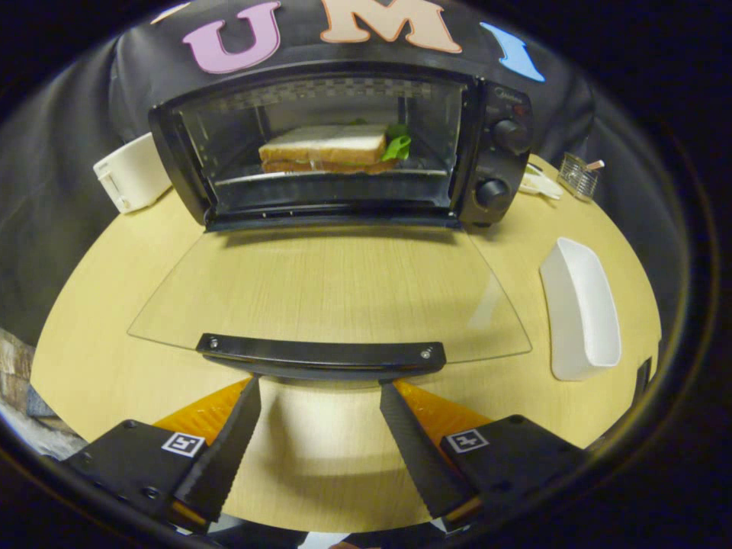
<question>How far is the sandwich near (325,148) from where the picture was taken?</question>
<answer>Approximately 16.5 centimeters.</answer>
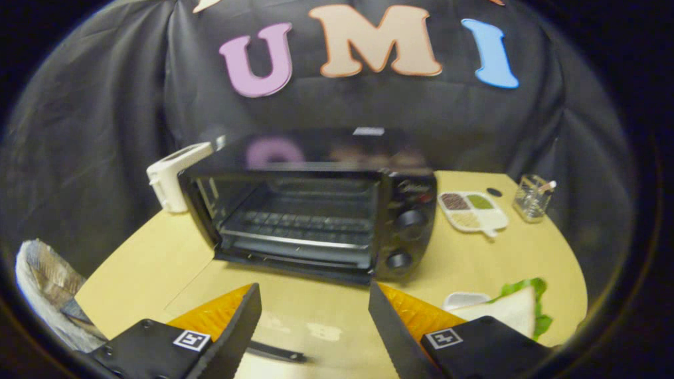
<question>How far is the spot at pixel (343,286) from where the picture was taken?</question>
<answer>Approximately 28.3 centimeters.</answer>
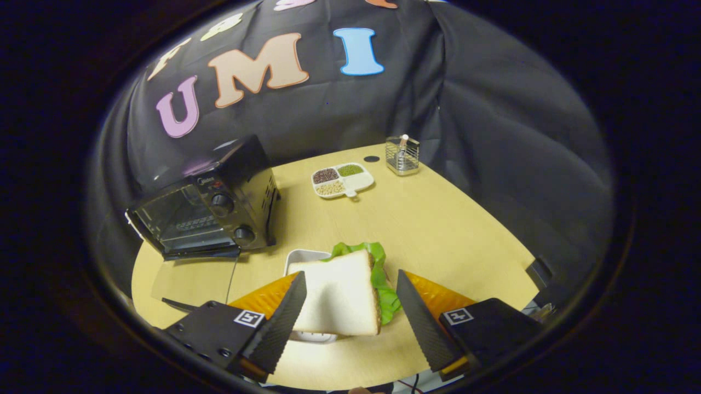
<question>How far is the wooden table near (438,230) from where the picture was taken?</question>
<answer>Approximately 31.0 centimeters.</answer>
